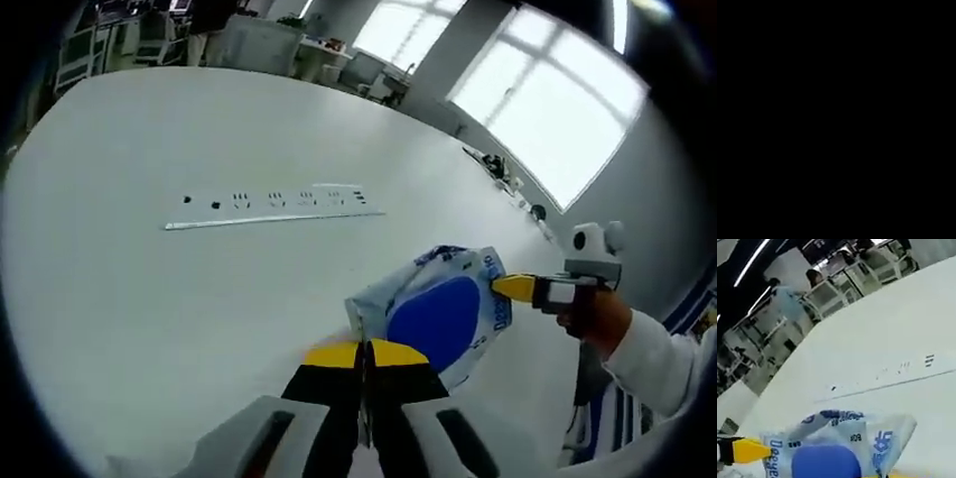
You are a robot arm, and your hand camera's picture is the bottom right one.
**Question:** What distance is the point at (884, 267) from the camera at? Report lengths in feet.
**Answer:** 8.2 ft

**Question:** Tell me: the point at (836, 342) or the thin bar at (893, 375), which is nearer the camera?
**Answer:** The thin bar at (893, 375)

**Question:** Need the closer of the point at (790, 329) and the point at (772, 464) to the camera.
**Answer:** The point at (772, 464)

